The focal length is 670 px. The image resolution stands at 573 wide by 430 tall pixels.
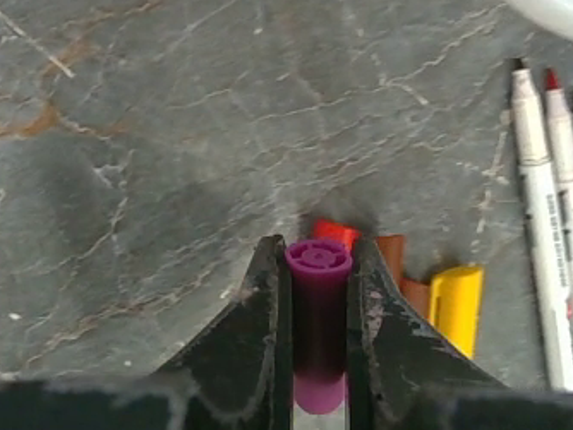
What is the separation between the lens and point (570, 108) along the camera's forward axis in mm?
209

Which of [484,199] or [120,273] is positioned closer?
[120,273]

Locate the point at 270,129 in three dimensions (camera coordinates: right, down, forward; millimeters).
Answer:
(-4, -23, 175)

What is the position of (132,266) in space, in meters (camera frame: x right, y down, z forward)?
(-0.037, 0.012, 0.168)

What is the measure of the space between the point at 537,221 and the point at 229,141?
99 millimetres

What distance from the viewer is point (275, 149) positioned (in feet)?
0.58

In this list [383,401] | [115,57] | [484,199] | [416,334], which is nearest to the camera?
[383,401]

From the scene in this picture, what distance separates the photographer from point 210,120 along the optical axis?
0.17 meters

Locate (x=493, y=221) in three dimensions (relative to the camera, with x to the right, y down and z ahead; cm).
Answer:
(6.4, 0.2, 20.5)

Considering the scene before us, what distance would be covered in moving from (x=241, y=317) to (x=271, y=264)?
1.02 inches

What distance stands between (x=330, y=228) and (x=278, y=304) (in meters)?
0.08

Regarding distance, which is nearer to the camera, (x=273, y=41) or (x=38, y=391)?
(x=38, y=391)

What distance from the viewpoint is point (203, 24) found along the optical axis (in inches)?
6.48

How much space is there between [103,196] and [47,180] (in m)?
0.01

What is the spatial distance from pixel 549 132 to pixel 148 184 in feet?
0.40

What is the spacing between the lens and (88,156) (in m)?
0.16

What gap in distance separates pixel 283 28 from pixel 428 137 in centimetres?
5.3

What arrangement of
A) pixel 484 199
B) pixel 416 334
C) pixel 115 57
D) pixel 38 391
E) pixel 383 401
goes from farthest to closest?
1. pixel 484 199
2. pixel 115 57
3. pixel 416 334
4. pixel 383 401
5. pixel 38 391

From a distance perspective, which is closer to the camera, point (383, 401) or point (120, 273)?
point (383, 401)

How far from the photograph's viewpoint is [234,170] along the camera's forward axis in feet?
0.57

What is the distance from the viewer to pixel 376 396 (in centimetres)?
7.0

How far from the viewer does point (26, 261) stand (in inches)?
6.26

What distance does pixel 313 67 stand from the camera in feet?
0.58
